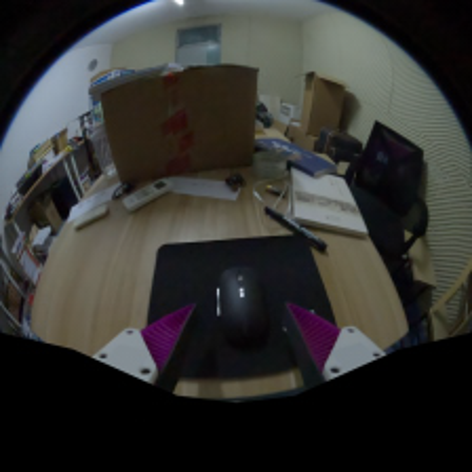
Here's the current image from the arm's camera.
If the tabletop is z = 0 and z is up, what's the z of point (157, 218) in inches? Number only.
0.0
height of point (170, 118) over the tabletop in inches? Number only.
6.7
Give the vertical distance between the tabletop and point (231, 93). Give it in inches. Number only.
8.9
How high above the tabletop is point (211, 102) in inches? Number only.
8.0
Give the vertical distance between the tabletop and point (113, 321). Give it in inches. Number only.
0.0
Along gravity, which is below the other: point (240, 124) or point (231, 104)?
point (240, 124)
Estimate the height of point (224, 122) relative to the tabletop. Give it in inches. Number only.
5.7
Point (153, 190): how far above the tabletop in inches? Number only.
0.7
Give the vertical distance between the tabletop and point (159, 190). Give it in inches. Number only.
0.7
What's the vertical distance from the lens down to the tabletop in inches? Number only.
9.3
